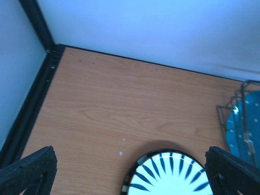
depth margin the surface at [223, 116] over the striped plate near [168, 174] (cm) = 10
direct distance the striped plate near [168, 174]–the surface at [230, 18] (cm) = 38
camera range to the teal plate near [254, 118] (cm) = 37
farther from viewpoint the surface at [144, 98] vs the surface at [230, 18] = surface at [144, 98]
